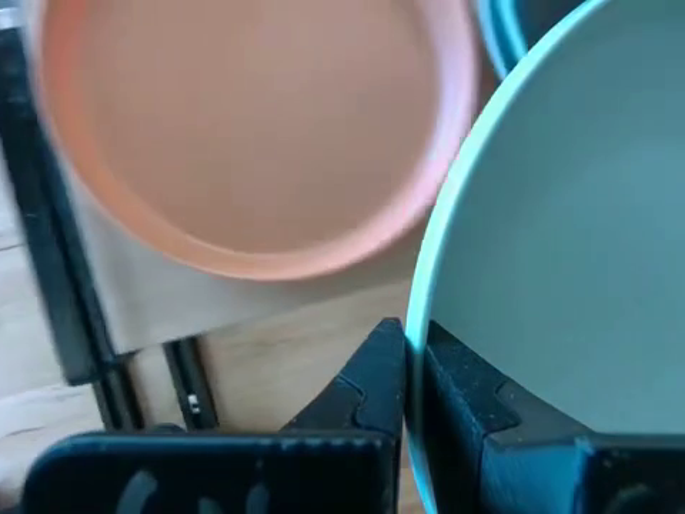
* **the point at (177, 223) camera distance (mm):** 218
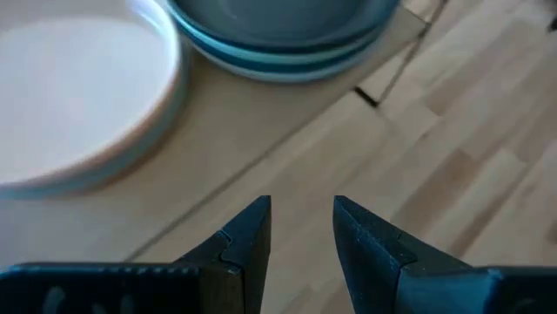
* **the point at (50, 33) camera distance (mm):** 254
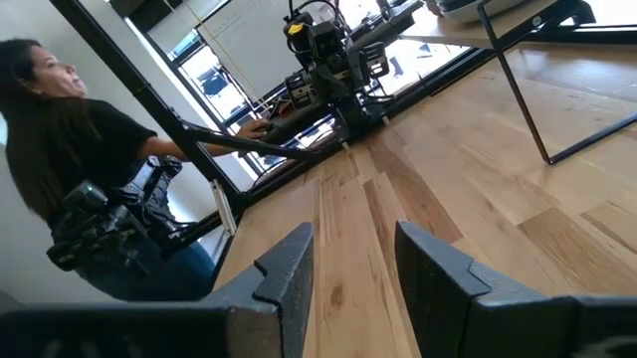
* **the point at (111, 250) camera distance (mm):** 717
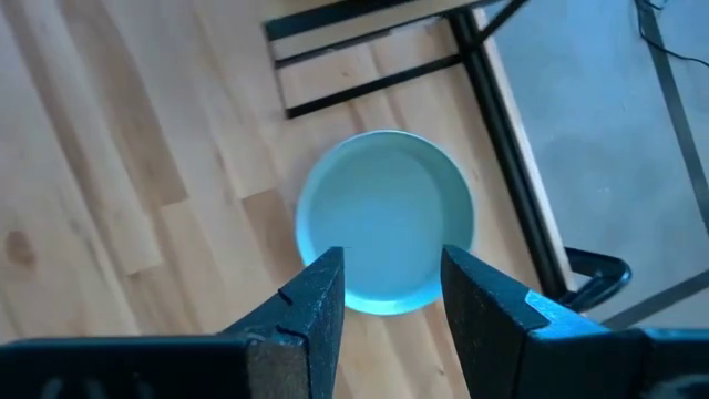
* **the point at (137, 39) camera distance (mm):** 341
